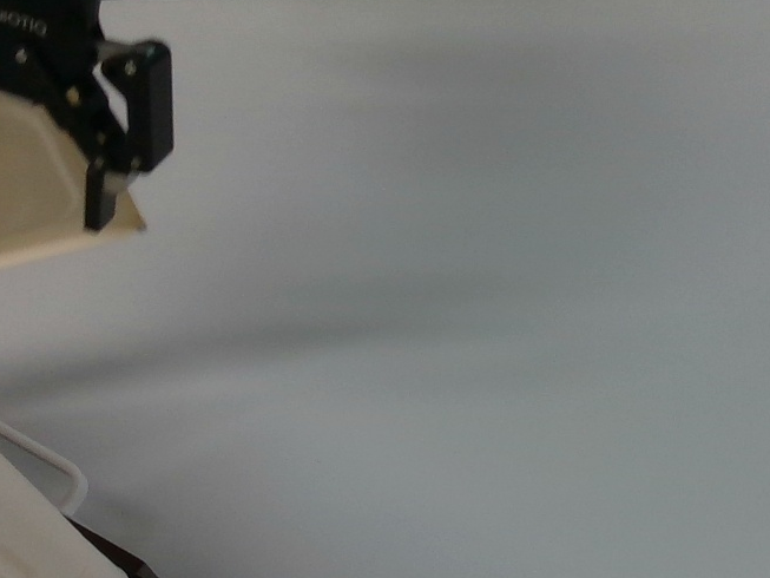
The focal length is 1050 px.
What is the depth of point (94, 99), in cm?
50.5
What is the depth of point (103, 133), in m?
0.520
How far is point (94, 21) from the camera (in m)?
0.479
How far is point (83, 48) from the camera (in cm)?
47.6
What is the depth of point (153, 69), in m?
0.484
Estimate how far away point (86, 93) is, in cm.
51.2
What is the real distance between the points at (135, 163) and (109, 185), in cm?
2.7
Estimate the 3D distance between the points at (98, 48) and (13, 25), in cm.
3.8
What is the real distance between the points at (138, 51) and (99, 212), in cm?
9.2
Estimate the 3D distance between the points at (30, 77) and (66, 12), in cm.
3.5
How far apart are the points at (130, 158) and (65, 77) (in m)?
0.045
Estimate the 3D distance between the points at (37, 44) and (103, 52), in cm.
2.9
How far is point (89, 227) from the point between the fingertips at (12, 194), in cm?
4.8
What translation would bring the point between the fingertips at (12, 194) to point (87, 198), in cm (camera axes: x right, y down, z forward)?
4.6, 0.6, -1.9
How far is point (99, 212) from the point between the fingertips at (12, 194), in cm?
5.1
